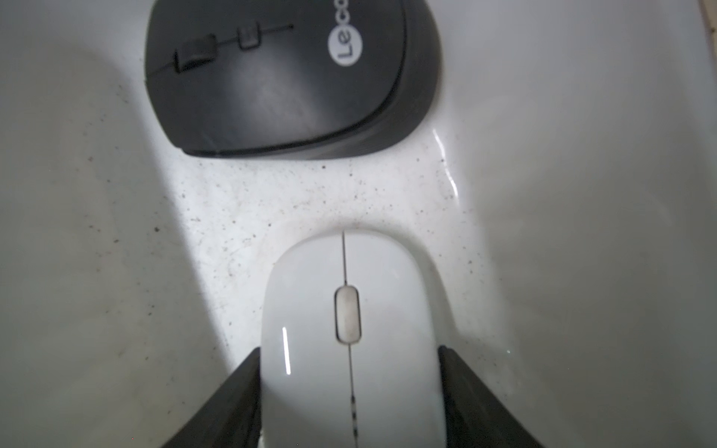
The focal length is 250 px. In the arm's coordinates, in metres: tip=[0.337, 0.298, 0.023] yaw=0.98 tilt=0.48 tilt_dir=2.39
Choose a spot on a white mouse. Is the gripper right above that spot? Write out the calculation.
White mouse: at (352, 391)
Going straight down, the gripper lands at: (356, 365)
Gap right in the image ≈ -0.003 m
Gap up in the image ≈ 0.004 m
Image right, in the arm's axes = (cos(yaw), sin(yaw)) = (cos(0.98), sin(0.98)) = (0.557, 0.830)
Image up, in the arm's axes = (-sin(yaw), cos(yaw)) = (-0.830, 0.557)
Move = gap right × image right + gap up × image up = -0.003 × (0.557, 0.830) + 0.004 × (-0.830, 0.557) = (-0.005, 0.000) m
Target = tip + move = (0.337, 0.298) + (-0.005, 0.000) = (0.332, 0.298) m
Distance to move = √((-0.005)² + 0.000²) = 0.005 m
Lined up (within 0.02 m)? 0.005 < 0.02, so yes
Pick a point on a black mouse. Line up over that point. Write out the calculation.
Black mouse: at (287, 78)
Going straight down, the gripper lands at: (356, 365)
Gap right in the image ≈ -0.022 m
Gap up in the image ≈ 0.089 m
Image right, in the arm's axes = (cos(yaw), sin(yaw)) = (cos(0.98), sin(0.98)) = (0.557, 0.830)
Image up, in the arm's axes = (-sin(yaw), cos(yaw)) = (-0.830, 0.557)
Move = gap right × image right + gap up × image up = -0.022 × (0.557, 0.830) + 0.089 × (-0.830, 0.557) = (-0.086, 0.031) m
Target = tip + move = (0.337, 0.298) + (-0.086, 0.031) = (0.251, 0.329) m
Distance to move = √((-0.086)² + 0.031²) = 0.091 m
Lined up already (within 0.02 m)? 0.091 ≥ 0.02, so no
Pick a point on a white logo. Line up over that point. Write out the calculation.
White logo: at (344, 36)
Going straight down, the gripper lands at: (356, 365)
Gap right in the image ≈ -0.006 m
Gap up in the image ≈ 0.098 m
Image right, in the arm's axes = (cos(yaw), sin(yaw)) = (cos(0.98), sin(0.98)) = (0.557, 0.830)
Image up, in the arm's axes = (-sin(yaw), cos(yaw)) = (-0.830, 0.557)
Move = gap right × image right + gap up × image up = -0.006 × (0.557, 0.830) + 0.098 × (-0.830, 0.557) = (-0.085, 0.050) m
Target = tip + move = (0.337, 0.298) + (-0.085, 0.050) = (0.252, 0.348) m
Distance to move = √((-0.085)² + 0.050²) = 0.099 m
Lined up already (within 0.02 m)? 0.099 ≥ 0.02, so no
